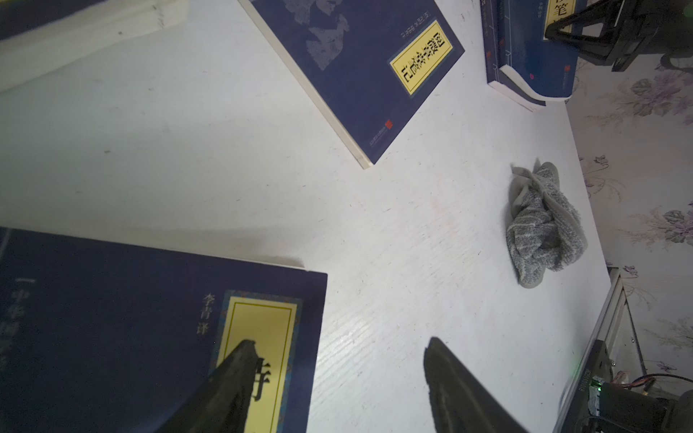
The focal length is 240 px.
**Is the gripper more to the left than the grey cloth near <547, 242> is? Format: JSON**
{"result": true}

**Relative to the hand, does the blue book near <540, 62> fall on the left or right? Format: JSON**
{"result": "right"}

**Moving forward 0.1 metres along where it's aimed, does the hand stay short of the blue book near <540, 62>? Format: JSON**
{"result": true}

**Does the TCP fall short of the grey cloth after 0.1 metres along its heading? Format: JSON**
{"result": true}

**in gripper-cam coordinates, is the blue book near <540, 62> an up move or a down move? Format: JSON**
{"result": "up"}

